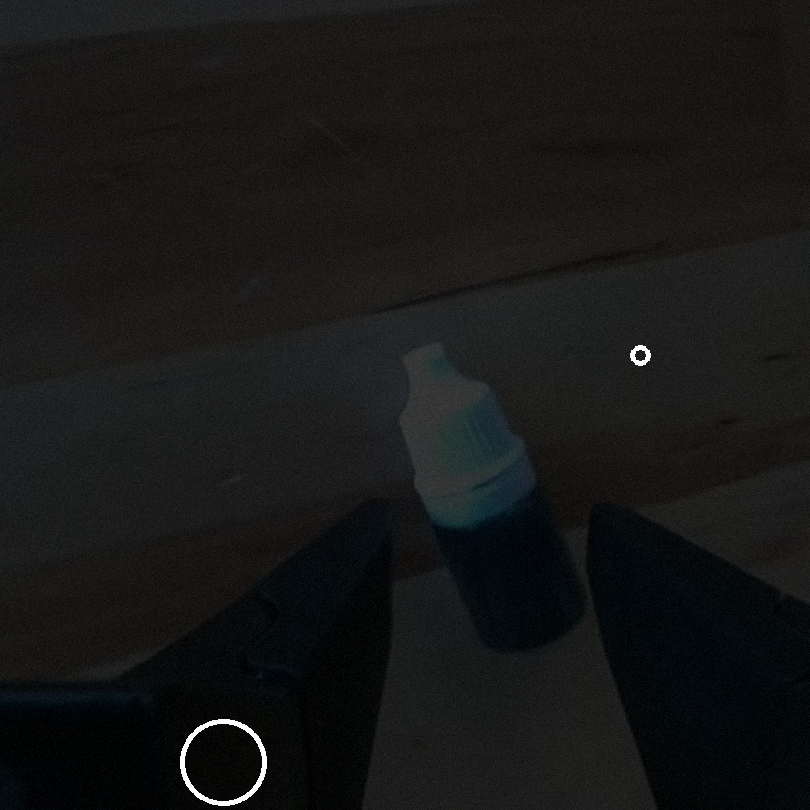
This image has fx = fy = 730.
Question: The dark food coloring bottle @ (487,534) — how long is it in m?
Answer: 0.050 m.

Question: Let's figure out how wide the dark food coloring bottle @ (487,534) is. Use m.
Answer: 0.017 m.

